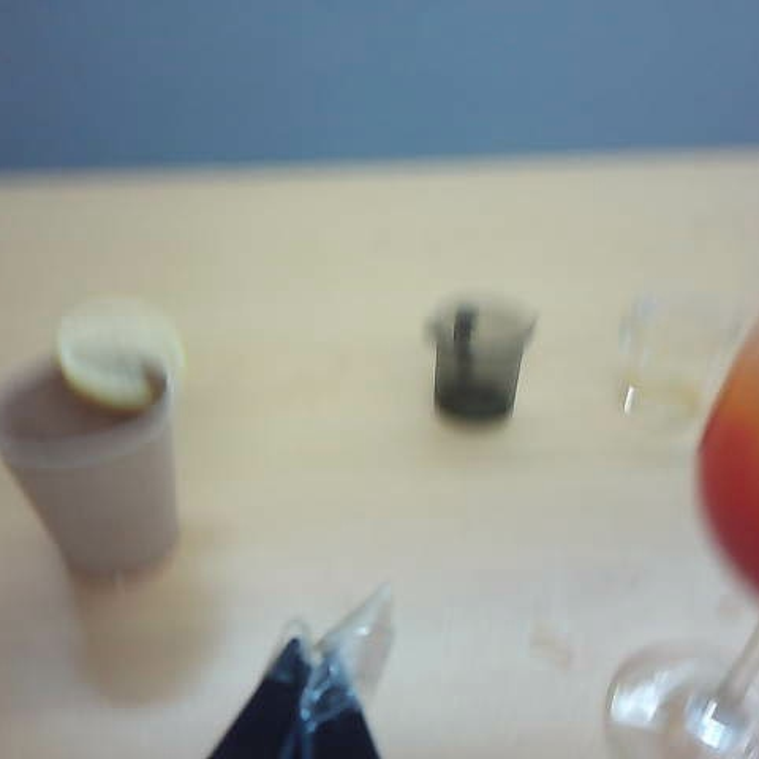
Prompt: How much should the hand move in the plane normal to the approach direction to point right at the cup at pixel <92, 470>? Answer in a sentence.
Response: The gripper should go 0.104 meters to the left and 0.087 meters down.

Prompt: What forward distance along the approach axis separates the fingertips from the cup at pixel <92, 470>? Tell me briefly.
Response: 0.163 meters more.

